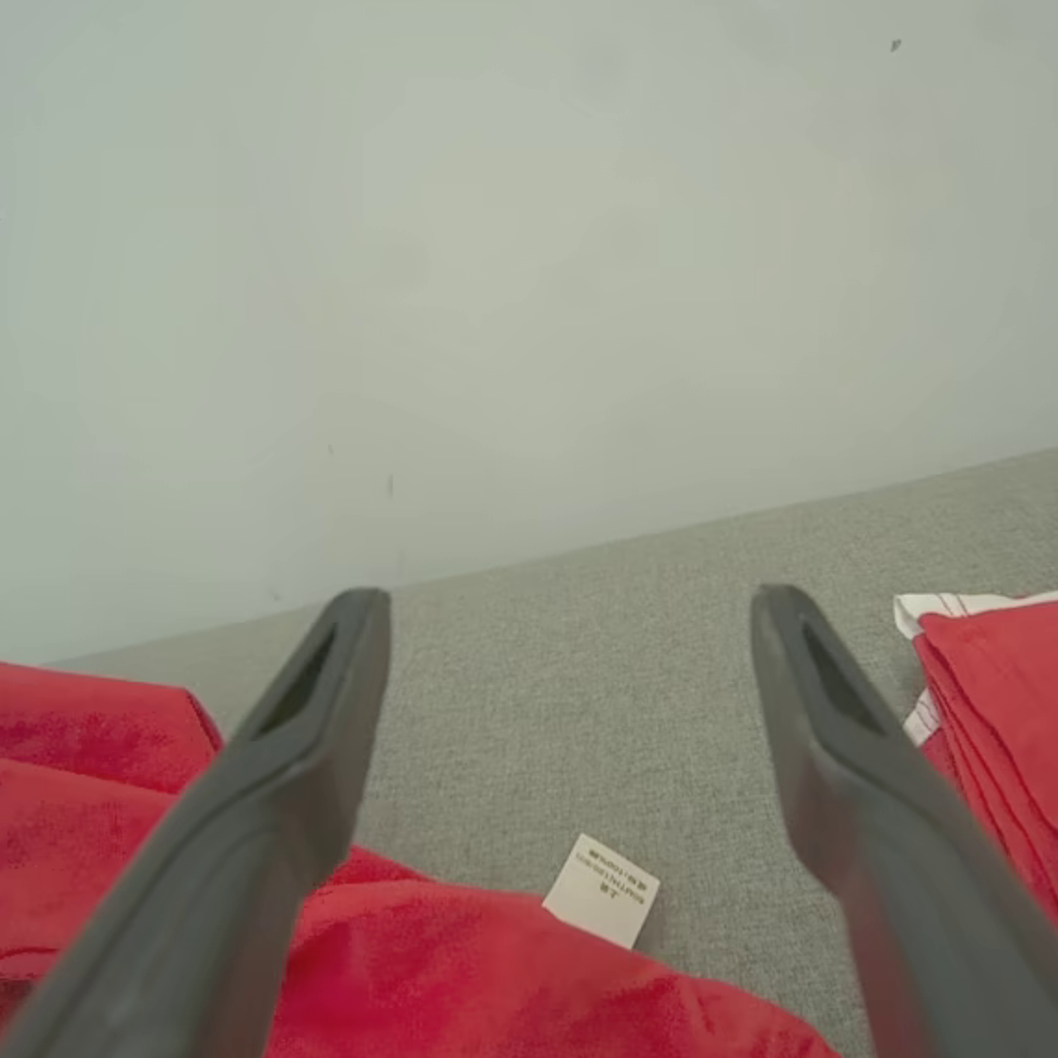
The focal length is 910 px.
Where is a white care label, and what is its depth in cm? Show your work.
Position in the image: (604, 892)
Opposite edges: (562, 870), (646, 917)
Apparent size = sqrt((646 - 562)^2 + (917 - 870)^2) = 96 px
True size ≈ 2.8 cm
Depth = focal length * true size / apparent size = 910 * 2.8 / 96 = 26.5 cm
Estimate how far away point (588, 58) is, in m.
0.525
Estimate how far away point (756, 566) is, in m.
0.411
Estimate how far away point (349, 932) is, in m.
0.212
